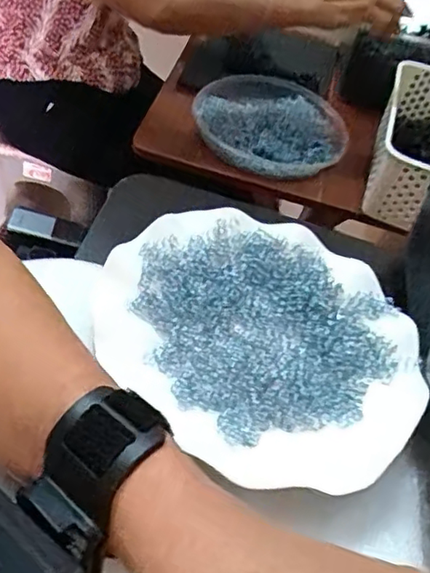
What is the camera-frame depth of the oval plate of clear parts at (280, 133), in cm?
88.5
